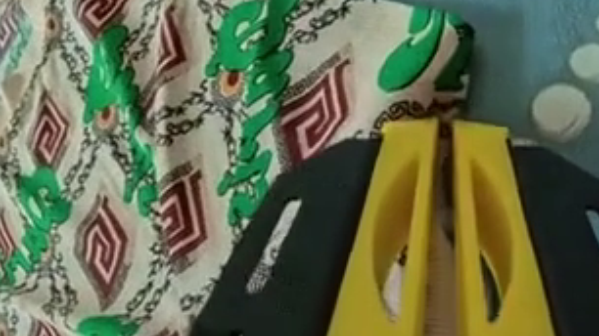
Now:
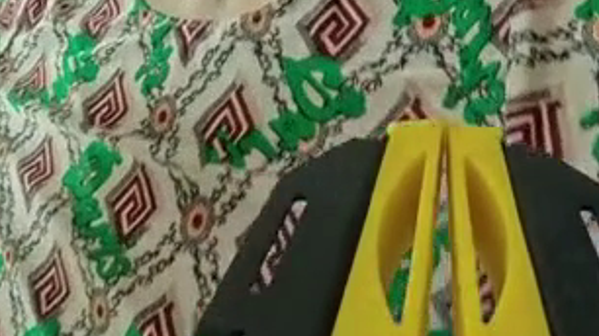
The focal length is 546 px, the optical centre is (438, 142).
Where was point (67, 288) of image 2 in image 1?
out of view
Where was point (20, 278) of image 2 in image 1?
out of view
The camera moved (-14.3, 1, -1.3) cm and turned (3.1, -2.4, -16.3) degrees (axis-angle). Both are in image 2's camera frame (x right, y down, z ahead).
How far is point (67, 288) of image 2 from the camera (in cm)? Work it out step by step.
In image 1: out of view, so can't triangulate
Depth by eye ≈ 27.9 cm
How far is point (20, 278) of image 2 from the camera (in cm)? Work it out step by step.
In image 1: out of view, so can't triangulate
Depth by eye ≈ 29.0 cm
